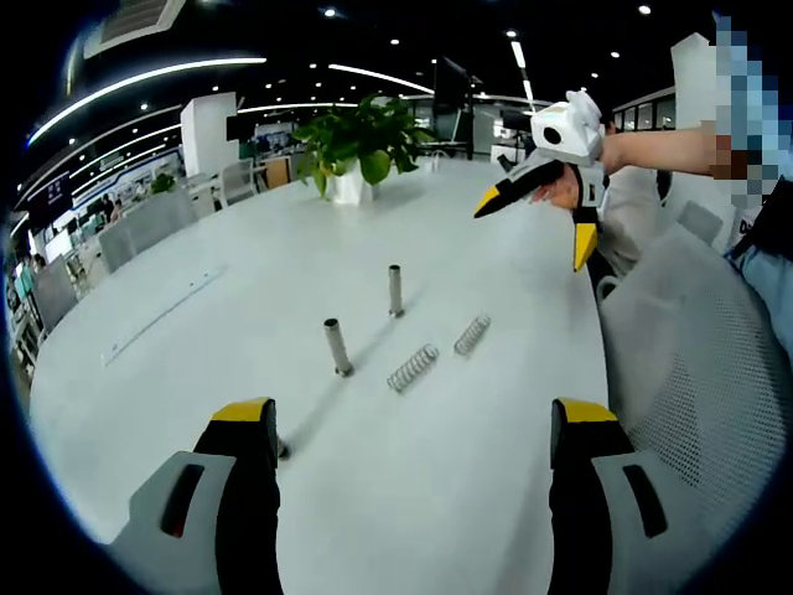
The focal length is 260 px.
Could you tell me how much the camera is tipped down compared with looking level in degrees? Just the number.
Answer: 36
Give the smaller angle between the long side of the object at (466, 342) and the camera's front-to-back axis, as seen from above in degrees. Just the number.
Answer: 44
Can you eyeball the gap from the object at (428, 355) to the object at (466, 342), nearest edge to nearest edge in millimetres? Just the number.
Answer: 16
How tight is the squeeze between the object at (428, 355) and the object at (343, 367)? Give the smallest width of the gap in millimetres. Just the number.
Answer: 32
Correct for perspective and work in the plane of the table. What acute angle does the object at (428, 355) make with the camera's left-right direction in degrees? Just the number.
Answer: 47
